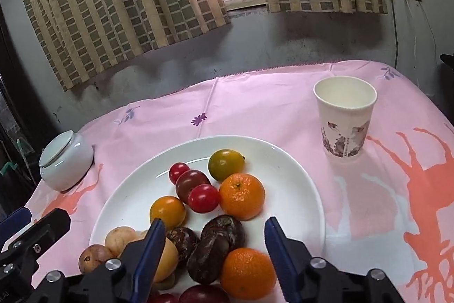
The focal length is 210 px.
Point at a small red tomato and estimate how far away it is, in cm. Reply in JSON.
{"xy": [204, 197], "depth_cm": 19.1}
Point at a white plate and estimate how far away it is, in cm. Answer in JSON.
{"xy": [293, 200], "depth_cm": 20.2}
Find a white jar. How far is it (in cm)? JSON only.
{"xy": [65, 161], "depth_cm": 34.7}
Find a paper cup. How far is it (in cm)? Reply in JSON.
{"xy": [345, 100], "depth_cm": 21.3}
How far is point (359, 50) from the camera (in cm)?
66.1
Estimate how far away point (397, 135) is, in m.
0.210
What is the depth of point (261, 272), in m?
0.137
